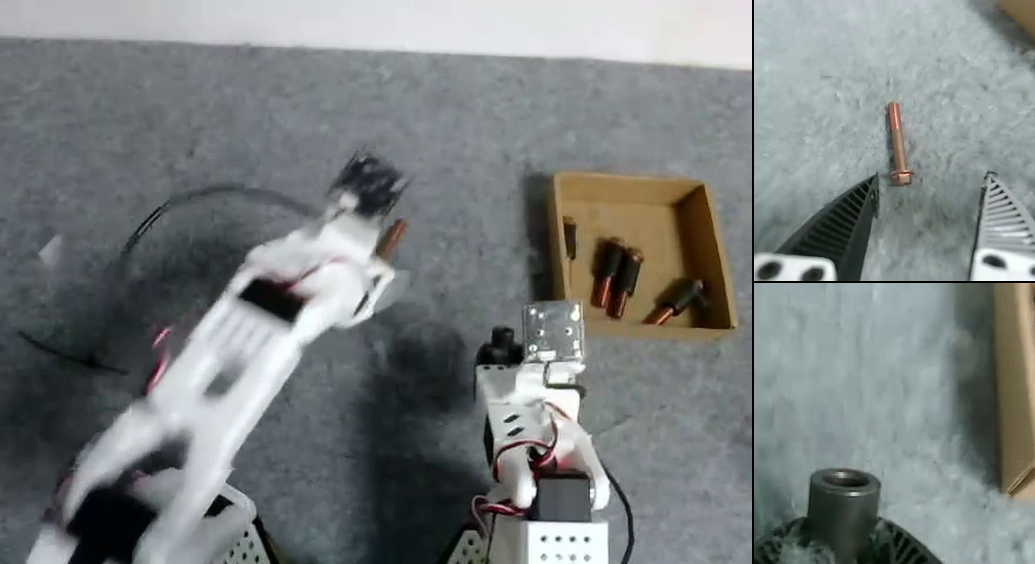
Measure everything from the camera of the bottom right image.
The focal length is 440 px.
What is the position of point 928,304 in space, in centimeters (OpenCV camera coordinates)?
(1.9, -6.6, 25.0)

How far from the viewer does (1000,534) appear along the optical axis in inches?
7.29

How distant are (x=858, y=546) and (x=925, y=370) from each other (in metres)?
0.131

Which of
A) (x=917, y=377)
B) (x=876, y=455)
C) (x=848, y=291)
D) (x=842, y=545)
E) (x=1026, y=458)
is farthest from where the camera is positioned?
(x=848, y=291)

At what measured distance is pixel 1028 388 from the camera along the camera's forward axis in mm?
176

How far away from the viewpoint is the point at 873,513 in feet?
0.372

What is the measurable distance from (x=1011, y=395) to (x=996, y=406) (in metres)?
0.024

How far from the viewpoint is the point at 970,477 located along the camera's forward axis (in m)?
0.197

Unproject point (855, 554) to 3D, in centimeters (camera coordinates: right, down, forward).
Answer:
(-1.0, 3.3, 11.0)

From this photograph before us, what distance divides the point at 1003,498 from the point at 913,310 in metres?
0.114

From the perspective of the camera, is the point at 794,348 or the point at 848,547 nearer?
the point at 848,547

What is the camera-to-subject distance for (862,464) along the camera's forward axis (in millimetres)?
193

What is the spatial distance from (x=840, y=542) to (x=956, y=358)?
145mm

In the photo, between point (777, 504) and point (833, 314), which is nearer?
point (777, 504)

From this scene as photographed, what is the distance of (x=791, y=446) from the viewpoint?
19.4 cm

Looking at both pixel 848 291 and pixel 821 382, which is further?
pixel 848 291

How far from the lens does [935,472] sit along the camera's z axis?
19.6 cm

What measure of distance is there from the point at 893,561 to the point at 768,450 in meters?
0.103

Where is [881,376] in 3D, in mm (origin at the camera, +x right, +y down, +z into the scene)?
(-6, -23, 219)

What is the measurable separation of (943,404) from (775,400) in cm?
8.0

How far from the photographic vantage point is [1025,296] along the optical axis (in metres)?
0.203

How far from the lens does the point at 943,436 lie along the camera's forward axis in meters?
0.206

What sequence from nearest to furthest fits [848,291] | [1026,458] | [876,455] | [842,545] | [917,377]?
[842,545] → [1026,458] → [876,455] → [917,377] → [848,291]
